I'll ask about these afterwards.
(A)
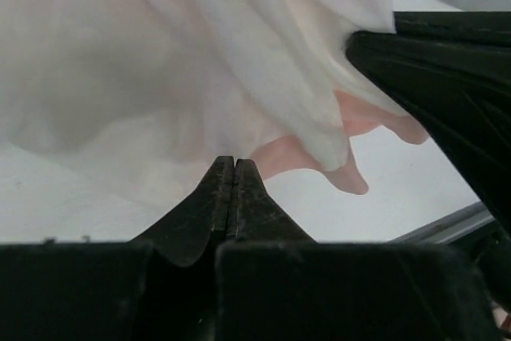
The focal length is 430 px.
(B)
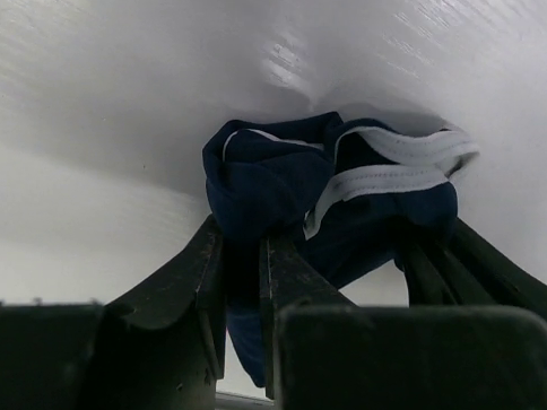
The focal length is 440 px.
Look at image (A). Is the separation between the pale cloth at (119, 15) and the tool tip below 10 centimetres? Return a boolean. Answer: true
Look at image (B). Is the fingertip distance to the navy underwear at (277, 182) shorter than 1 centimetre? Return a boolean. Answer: false
